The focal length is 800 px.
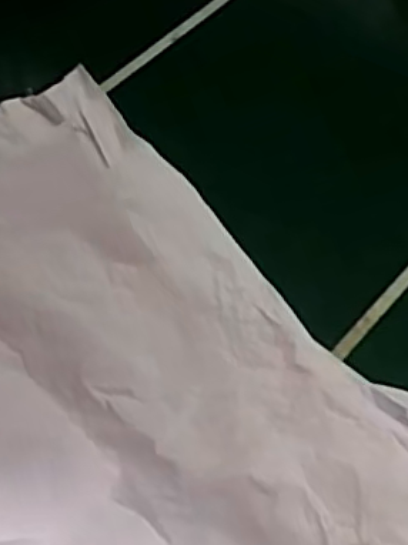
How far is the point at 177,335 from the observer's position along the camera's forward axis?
0.41 m

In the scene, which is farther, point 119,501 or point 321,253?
point 321,253

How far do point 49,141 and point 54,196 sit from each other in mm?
33

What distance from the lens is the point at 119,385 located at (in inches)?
15.97

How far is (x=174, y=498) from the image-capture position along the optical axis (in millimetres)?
382

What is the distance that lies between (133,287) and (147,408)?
64mm

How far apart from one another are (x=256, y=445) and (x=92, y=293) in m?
0.12

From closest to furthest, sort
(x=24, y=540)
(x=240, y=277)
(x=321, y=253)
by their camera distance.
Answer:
(x=24, y=540) < (x=240, y=277) < (x=321, y=253)

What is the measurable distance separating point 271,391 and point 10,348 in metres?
0.14

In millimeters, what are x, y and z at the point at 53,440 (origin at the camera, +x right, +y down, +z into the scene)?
(-76, 85, 397)

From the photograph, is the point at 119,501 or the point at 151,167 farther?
the point at 151,167

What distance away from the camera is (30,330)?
0.41m

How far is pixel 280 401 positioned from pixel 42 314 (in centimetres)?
13.0

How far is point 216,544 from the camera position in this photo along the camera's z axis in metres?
0.37

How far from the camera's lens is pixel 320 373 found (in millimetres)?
405

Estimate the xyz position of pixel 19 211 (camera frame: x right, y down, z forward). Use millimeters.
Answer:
(-100, -32, 425)

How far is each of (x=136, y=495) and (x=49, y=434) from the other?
54 millimetres

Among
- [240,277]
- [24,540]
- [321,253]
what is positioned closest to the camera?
[24,540]

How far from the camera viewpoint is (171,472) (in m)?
0.39

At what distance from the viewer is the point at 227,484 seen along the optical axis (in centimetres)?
37.9

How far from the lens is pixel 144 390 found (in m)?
0.41

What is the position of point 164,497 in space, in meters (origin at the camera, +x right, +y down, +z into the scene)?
(-0.019, 0.109, 0.382)
